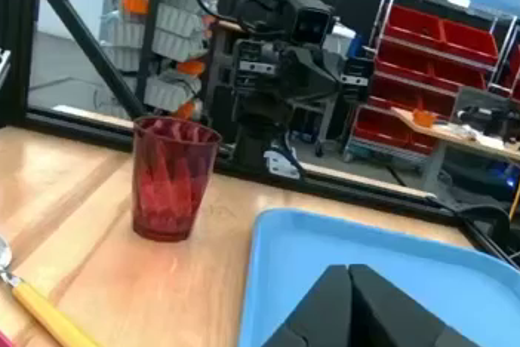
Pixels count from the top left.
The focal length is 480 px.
tool tip to the spoon handle:
10.6 inches
